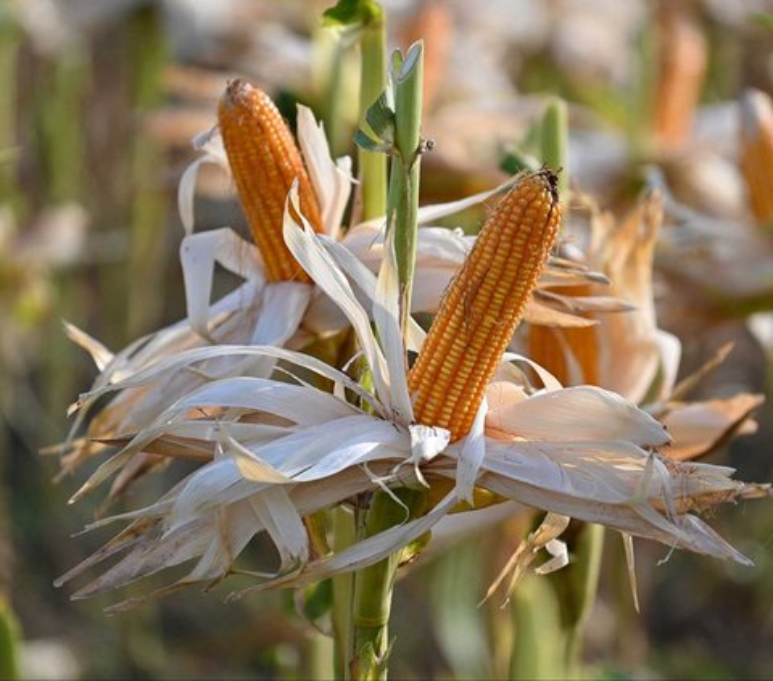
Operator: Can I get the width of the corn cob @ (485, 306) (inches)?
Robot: 1.9 inches
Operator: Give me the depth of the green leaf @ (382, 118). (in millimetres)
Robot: 1413 millimetres
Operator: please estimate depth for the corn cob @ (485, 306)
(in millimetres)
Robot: 1442 millimetres
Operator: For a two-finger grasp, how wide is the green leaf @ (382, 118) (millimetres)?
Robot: 17 millimetres
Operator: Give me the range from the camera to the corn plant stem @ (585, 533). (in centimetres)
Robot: 180.0 centimetres
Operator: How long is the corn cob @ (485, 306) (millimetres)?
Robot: 172 millimetres
